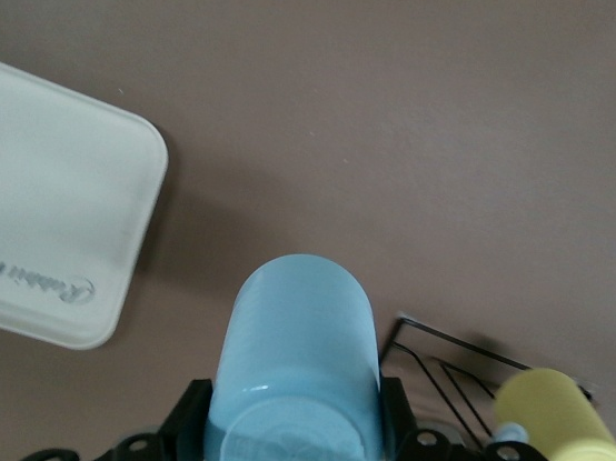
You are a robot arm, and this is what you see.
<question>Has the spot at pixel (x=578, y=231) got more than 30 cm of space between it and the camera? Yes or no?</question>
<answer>yes</answer>
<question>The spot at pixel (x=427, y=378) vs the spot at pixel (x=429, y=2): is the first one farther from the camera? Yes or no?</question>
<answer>yes</answer>
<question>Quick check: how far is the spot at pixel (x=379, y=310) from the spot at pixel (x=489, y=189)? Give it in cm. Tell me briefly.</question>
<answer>It's about 15.6 cm.</answer>
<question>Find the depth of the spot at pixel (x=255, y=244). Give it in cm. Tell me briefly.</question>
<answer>That's 40.0 cm.</answer>
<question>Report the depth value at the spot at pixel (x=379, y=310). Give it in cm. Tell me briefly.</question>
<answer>I'd estimate 41.8 cm.</answer>
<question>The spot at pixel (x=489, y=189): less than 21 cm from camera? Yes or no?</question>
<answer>no</answer>
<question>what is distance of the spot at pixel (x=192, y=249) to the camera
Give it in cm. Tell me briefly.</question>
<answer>That's 39.8 cm.</answer>
